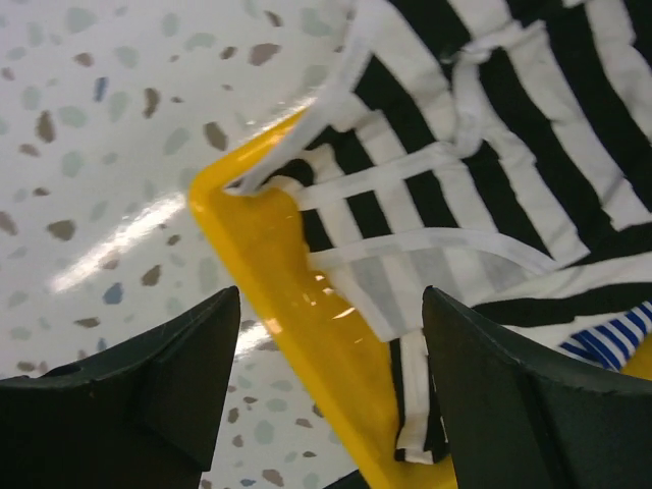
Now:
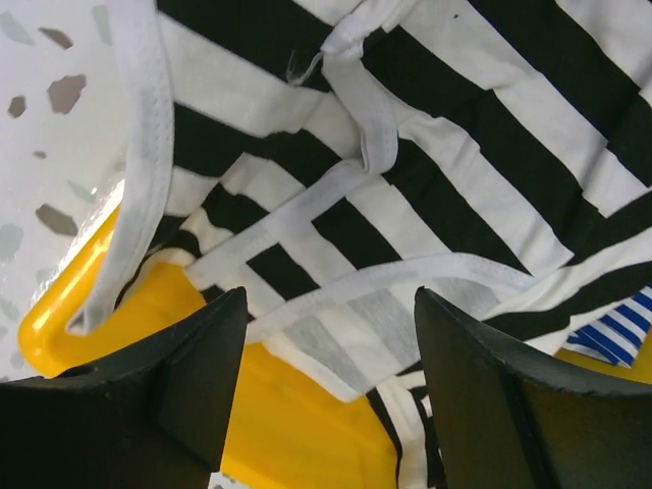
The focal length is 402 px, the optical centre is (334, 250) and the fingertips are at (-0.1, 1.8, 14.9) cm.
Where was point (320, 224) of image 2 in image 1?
[408, 184]
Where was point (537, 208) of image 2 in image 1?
[568, 212]
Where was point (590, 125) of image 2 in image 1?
[614, 163]
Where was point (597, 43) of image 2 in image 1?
[626, 108]
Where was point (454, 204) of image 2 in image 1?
[507, 197]
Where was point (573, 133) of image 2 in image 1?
[600, 166]
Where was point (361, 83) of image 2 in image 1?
[472, 86]
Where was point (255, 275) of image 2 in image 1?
[348, 210]
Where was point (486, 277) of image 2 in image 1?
[519, 257]
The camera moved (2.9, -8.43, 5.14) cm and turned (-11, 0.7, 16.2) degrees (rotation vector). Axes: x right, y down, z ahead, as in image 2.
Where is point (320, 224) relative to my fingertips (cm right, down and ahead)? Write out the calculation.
Same point in image 1: (408, 184)
Lens distortion: small
Without the rotation = (408, 184) rotated by (11, -0.7, -16.2) degrees = (373, 84)
Parallax in y = 84 - 224 = -140 px
Pixels from centre = 84 - 250 = -166 px
Depth = (focal length * move down - pixels from centre * move ahead) / parallax = (402 * (-8.43) - (-166) * 5.14) / (-140) = (-3388.86 - (-853.24)) / (-140) = -2535.62 / (-140) = 18.1 cm
Right of the camera = (x - centre x) * depth / focal length = (320 - 334) * 18.1 / 402 = -0.6 cm
Down from the camera = (y - centre y) * depth / focal length = (224 - 250) * 18.1 / 402 = -1.2 cm
Offset = (right, down, depth) - fingertips = (-0.6, -1.2, 18.1) - (-0.1, 1.8, 14.9) = (-0.5, -3.0, 3.2) cm
Is that point where the fingertips would close? no
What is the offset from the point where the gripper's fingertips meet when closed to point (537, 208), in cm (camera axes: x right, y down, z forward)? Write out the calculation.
Same point in image 1: (568, 212)
Lens distortion: small
Without the rotation = (568, 212) rotated by (11, -0.7, -16.2) degrees = (542, 66)
Parallax in y = 66 - 208 = -142 px
Pixels from centre = 66 - 250 = -184 px
Depth = (focal length * move down - pixels from centre * move ahead) / parallax = (402 * (-8.43) - (-184) * 5.14) / (-142) = (-3388.86 - (-945.76)) / (-142) = -2443.1 / (-142) = 17.2 cm
Right of the camera = (x - centre x) * depth / focal length = (537 - 334) * 17.2 / 402 = 8.7 cm
Down from the camera = (y - centre y) * depth / focal length = (208 - 250) * 17.2 / 402 = -1.8 cm
Offset = (right, down, depth) - fingertips = (8.7, -1.8, 17.2) - (-0.1, 1.8, 14.9) = (8.8, -3.6, 2.3) cm
Is that point where the fingertips would close? no
